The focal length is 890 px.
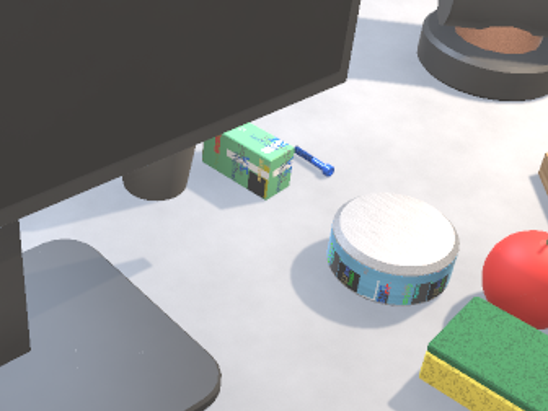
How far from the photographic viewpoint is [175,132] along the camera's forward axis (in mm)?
487

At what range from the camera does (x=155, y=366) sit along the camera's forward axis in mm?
513

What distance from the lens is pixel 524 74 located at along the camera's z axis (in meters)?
0.800

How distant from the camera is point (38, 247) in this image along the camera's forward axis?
0.582m

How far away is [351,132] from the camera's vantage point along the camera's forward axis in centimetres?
75.1

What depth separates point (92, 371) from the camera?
1.655 ft

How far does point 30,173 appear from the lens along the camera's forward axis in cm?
42.7

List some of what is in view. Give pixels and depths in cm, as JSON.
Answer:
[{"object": "box", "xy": [251, 159], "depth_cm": 65.4}]
